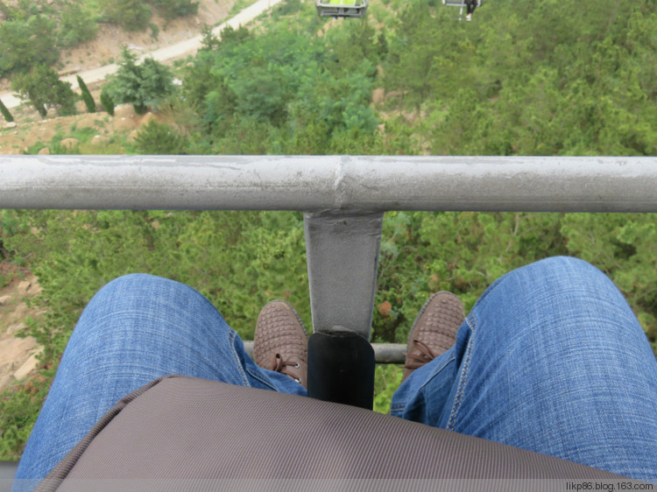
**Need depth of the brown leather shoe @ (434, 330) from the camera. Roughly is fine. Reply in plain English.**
Maybe 96 centimeters.

